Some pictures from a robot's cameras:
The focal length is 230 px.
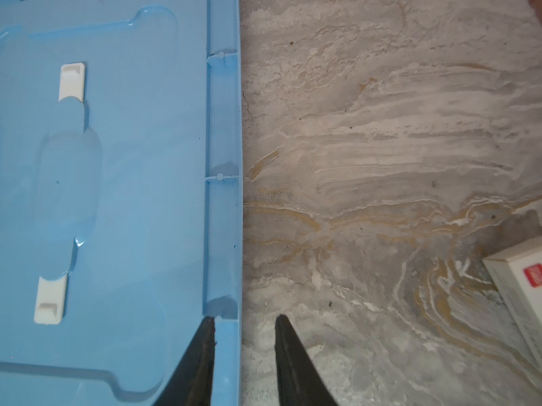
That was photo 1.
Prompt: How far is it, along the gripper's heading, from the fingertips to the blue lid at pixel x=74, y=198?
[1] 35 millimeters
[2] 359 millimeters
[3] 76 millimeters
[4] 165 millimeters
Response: 3

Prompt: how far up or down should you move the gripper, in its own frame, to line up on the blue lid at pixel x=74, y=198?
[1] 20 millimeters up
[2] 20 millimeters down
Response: 1

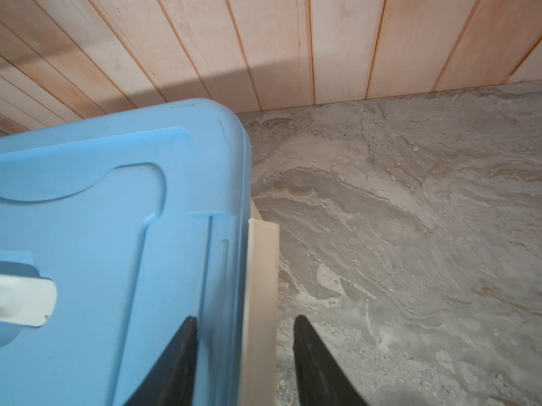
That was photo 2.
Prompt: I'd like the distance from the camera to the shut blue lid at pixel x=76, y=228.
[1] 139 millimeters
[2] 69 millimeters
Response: 1

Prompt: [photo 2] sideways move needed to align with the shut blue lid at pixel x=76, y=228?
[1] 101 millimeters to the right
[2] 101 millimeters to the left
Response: 2

